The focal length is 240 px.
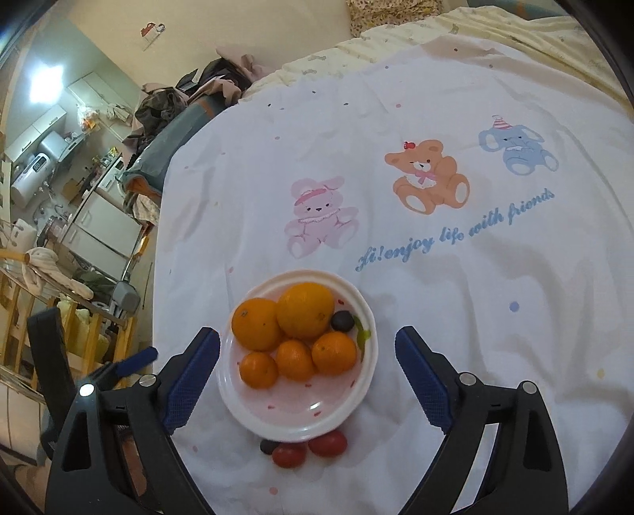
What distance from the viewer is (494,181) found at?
0.22 meters

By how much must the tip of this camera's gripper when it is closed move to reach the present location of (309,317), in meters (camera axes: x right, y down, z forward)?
(0.000, 0.016, 0.104)

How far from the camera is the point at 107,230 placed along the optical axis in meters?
1.87

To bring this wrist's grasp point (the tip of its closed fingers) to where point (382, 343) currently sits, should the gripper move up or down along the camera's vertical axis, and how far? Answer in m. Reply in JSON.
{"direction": "down", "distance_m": 0.040}

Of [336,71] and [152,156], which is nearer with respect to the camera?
[152,156]

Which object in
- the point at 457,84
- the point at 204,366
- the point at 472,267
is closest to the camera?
the point at 204,366

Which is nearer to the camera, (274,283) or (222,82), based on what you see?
(274,283)

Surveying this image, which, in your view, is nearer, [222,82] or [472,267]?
[472,267]

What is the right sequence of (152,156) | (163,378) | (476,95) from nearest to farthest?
(163,378) → (476,95) → (152,156)

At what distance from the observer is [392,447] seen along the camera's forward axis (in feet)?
0.53

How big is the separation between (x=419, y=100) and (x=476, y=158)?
7.86 inches

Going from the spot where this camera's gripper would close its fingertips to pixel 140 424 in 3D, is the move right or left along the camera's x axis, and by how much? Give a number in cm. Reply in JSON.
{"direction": "left", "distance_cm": 5.0}

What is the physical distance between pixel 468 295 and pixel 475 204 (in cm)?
11.1

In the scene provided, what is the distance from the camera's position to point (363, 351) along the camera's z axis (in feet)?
0.72

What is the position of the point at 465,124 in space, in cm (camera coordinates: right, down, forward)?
(24.7, -21.8, 27.8)

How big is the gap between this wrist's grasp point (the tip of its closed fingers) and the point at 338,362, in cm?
10.2

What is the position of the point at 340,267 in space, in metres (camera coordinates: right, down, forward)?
(0.039, 0.005, 0.289)

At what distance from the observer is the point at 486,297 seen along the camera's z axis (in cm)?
18.3

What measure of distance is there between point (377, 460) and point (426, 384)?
0.511ft

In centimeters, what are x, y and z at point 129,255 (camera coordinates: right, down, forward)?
(-187.8, -8.4, 208.5)

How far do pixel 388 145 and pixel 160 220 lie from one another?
0.48 m

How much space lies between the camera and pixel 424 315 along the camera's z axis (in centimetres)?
21.0

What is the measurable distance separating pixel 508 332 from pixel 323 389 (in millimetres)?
189

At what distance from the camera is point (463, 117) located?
285mm

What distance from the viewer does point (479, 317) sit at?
179 millimetres

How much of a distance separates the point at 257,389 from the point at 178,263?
0.28 metres

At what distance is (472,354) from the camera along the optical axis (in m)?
0.17
